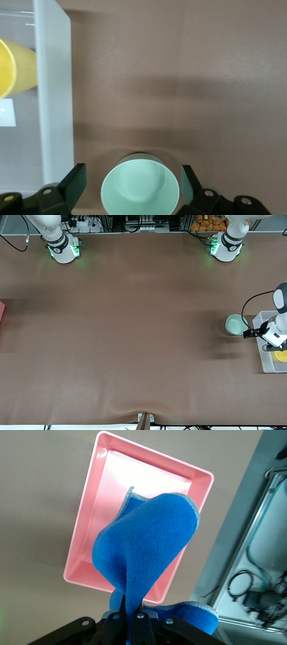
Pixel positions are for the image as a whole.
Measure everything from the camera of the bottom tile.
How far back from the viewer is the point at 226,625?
1400mm

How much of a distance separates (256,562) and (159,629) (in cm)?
139.1

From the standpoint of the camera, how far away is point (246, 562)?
123.7cm

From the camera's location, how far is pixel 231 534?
1188 mm

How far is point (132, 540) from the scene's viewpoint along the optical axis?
5.38 inches

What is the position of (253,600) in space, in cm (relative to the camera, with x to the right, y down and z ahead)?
(85.1, 48.8, 133.6)

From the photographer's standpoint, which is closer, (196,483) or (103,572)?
(103,572)

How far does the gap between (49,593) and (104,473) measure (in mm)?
381

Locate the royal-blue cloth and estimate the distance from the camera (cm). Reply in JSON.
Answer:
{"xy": [148, 551], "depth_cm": 13.4}

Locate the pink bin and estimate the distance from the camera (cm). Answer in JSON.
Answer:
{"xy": [91, 519], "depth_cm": 45.4}

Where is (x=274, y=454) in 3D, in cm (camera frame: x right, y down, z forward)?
(80.5, -51.9, 106.5)

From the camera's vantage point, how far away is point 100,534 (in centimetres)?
15.6

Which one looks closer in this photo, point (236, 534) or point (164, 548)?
point (164, 548)

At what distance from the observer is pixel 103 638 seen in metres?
0.088

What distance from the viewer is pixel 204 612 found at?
154 millimetres

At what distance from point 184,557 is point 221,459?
27.7cm

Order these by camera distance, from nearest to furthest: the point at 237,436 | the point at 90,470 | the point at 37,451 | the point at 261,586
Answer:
1. the point at 90,470
2. the point at 37,451
3. the point at 237,436
4. the point at 261,586

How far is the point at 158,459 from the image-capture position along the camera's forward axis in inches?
14.82

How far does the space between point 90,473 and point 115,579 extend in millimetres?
266
